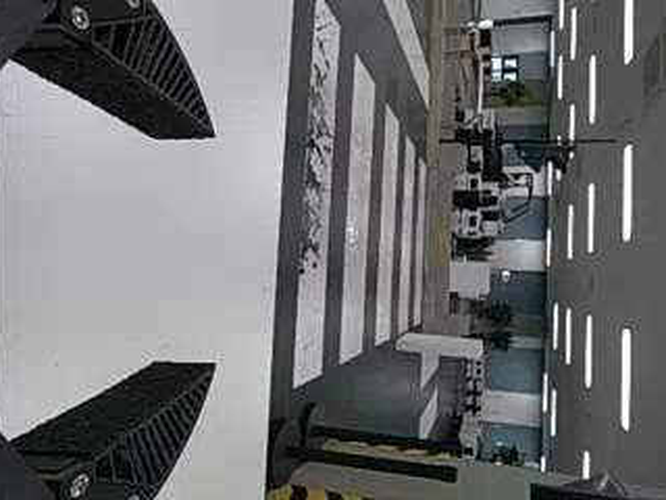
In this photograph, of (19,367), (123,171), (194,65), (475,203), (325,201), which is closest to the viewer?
(19,367)

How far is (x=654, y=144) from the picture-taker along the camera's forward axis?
4653mm

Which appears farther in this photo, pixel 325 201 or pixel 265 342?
pixel 325 201

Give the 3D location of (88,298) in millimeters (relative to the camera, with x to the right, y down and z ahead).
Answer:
(-186, 38, 363)

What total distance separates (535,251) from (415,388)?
8694 mm

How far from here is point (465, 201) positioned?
900.5 centimetres

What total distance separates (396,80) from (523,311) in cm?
1064.5

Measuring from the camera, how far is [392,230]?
4.478 metres

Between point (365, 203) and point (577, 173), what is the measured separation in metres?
7.477

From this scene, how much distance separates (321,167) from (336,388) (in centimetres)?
148.1

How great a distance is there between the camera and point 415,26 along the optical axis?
5.420 metres

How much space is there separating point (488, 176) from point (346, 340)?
7.388 meters

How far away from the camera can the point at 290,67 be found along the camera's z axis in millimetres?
2316

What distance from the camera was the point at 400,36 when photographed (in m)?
4.662

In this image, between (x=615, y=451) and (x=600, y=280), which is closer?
(x=615, y=451)

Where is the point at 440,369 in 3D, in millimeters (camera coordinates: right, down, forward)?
(2049, 2288, 8488)

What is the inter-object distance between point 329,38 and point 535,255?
11.936 metres

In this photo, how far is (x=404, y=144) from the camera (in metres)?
4.942

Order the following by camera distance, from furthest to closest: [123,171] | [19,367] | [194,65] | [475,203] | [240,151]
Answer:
[475,203]
[240,151]
[194,65]
[123,171]
[19,367]

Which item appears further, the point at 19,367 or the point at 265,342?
the point at 265,342

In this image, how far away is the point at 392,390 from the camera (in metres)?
4.676

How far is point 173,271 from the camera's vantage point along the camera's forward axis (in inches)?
17.70

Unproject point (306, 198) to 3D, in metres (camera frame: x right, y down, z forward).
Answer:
(-0.141, -0.286, 2.556)
